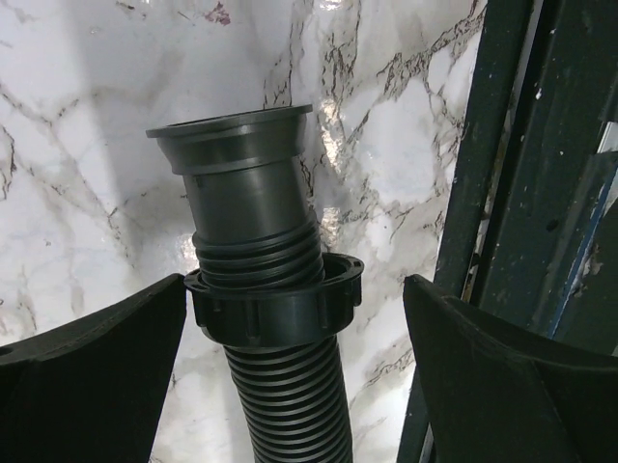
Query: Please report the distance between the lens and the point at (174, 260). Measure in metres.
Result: Its depth is about 0.176 m.
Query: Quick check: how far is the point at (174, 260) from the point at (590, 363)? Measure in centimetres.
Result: 15.9 cm or so.
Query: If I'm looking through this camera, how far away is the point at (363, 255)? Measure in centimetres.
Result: It's 19.7 cm away.
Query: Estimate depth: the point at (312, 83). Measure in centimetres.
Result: That's 15.4 cm.
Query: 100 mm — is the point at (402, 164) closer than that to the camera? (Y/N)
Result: N
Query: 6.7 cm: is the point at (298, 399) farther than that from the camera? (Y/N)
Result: Y
